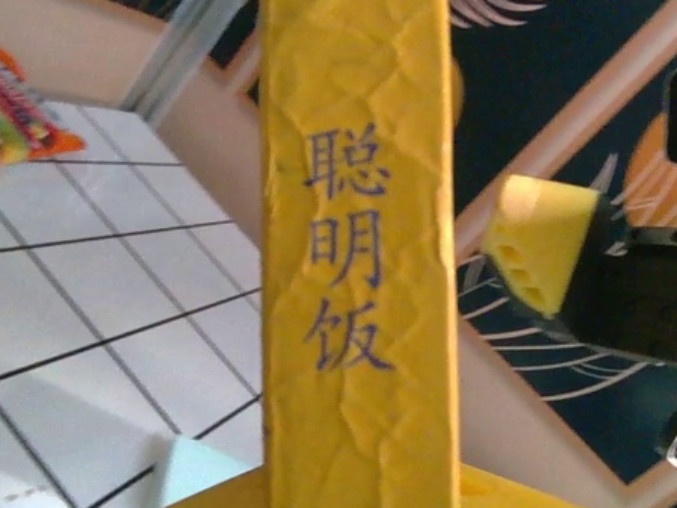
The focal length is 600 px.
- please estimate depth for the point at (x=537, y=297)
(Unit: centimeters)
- approximately 24.6 cm
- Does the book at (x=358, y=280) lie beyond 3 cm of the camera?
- yes
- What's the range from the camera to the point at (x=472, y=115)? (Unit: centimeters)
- approximately 67.8 cm
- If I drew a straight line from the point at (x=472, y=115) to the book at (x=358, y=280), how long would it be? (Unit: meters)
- approximately 0.664 m
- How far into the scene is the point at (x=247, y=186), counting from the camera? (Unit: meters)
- approximately 0.787 m
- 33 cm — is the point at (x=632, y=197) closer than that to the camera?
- no
